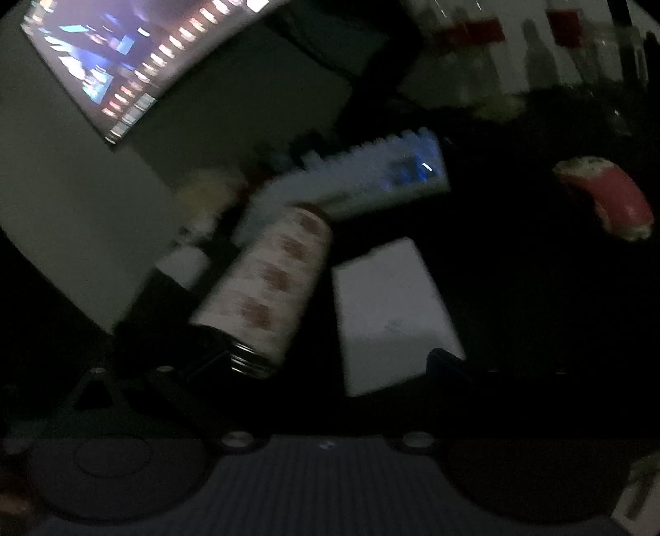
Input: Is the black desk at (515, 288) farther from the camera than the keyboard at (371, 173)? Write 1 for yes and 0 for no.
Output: 0
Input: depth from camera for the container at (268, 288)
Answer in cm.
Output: 24.5 cm
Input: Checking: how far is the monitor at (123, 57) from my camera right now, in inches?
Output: 10.6 in
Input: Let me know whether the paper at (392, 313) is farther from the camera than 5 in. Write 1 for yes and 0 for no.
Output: 1
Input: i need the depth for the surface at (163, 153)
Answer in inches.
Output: 27.2 in
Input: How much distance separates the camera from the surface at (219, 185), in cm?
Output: 57.0 cm
